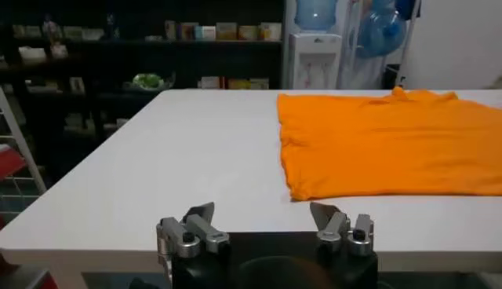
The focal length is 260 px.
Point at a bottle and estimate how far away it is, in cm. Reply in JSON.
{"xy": [316, 11], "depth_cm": 161.0}
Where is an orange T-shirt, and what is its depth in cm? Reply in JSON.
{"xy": [413, 143], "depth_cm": 45.9}
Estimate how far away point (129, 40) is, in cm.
179.8
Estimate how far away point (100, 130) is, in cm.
193.6
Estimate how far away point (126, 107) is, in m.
2.116
